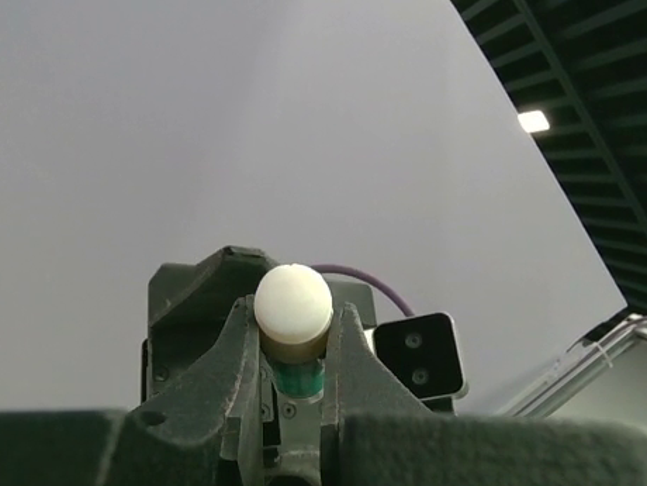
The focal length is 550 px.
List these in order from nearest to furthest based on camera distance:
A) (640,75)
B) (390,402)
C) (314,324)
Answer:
(390,402) → (314,324) → (640,75)

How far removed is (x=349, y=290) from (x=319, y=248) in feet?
1.90

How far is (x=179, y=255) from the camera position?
0.80 meters

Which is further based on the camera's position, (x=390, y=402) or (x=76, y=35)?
(x=76, y=35)

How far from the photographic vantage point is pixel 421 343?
0.910ft

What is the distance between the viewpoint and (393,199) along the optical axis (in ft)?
2.74

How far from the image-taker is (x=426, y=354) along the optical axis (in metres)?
0.28

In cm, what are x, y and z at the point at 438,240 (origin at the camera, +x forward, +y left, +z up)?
(85.1, -17.7, 0.4)

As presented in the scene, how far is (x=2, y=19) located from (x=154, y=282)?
0.72 meters

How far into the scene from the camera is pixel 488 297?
87.4 centimetres

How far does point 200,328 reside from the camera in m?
0.22

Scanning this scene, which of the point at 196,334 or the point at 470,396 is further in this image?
the point at 470,396

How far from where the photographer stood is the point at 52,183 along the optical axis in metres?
0.77

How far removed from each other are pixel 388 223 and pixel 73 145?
46.6 cm

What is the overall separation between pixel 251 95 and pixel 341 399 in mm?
755

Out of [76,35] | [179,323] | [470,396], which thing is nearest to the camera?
[179,323]

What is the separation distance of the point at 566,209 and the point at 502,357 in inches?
10.13

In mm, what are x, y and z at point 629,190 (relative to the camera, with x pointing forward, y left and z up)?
(2726, -1529, 260)

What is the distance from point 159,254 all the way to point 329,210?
25.6 centimetres

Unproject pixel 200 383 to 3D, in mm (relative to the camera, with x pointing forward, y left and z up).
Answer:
(89, 20, -23)

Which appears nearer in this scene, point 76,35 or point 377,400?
point 377,400

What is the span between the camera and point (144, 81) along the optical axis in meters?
0.77

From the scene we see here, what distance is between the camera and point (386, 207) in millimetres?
835
